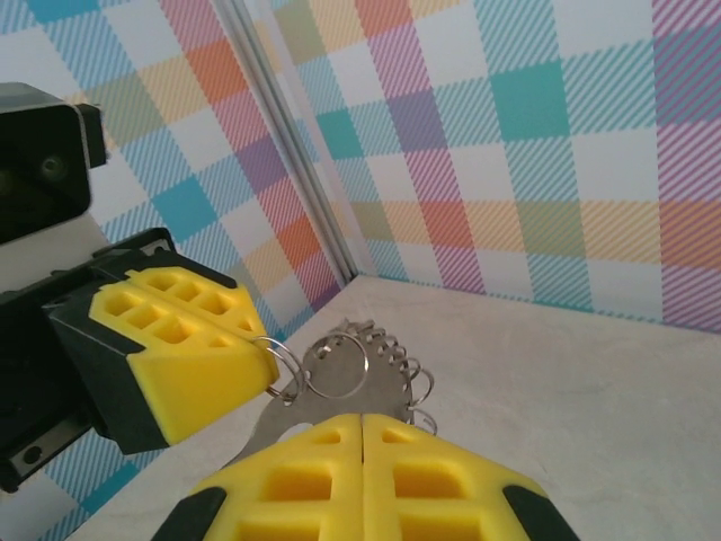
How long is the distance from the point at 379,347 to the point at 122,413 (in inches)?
3.53

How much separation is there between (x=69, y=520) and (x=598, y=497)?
744 mm

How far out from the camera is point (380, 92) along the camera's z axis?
0.67m

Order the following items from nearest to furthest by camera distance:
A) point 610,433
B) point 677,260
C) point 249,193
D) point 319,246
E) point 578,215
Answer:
1. point 610,433
2. point 677,260
3. point 578,215
4. point 249,193
5. point 319,246

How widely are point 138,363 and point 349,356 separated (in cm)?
6.7

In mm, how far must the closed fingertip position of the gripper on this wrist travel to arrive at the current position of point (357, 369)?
65

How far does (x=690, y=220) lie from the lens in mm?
491

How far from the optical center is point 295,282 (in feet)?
3.05

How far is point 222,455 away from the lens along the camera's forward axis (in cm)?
64.6

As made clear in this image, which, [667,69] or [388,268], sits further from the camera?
[388,268]

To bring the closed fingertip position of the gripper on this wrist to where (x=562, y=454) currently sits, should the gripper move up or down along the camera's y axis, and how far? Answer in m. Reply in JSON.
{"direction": "down", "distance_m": 0.159}

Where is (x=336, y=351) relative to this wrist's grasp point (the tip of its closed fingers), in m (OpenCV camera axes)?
(-0.008, -0.008, 0.061)

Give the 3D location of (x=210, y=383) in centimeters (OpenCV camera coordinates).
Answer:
(-4.5, 3.4, 13.6)

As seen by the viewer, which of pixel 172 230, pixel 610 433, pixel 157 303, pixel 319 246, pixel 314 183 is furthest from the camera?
pixel 319 246

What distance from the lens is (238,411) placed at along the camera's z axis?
71.8cm

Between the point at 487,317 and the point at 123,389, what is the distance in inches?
24.69

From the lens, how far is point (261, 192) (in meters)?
0.85

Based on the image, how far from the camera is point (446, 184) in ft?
2.27

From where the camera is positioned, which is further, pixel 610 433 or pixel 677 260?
pixel 677 260

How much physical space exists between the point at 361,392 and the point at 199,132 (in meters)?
0.71

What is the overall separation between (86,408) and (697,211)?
58.4 cm

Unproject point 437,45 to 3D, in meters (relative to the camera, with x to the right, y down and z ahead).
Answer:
(0.107, -0.294, 0.572)

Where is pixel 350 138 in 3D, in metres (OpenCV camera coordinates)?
(-0.007, -0.234, 0.775)

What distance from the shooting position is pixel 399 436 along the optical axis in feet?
0.26

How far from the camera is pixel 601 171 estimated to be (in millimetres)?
526

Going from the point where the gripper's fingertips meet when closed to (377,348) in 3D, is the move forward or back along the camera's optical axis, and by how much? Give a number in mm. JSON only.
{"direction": "forward", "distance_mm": 70}

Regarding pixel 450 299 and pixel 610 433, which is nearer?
pixel 610 433
